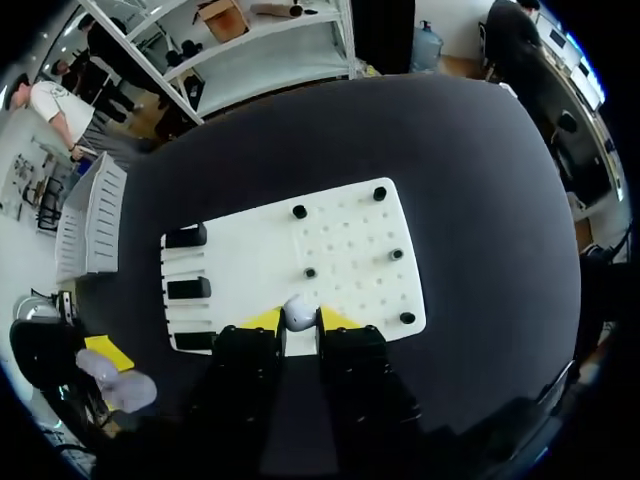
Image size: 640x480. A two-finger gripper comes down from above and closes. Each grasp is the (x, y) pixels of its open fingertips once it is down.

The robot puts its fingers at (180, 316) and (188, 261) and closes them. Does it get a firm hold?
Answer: Yes

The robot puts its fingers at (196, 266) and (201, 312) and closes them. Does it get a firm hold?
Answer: Yes

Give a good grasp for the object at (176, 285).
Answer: [[192, 271], [196, 308]]

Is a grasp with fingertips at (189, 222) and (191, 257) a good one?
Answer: Yes

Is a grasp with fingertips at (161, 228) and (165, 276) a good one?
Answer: No

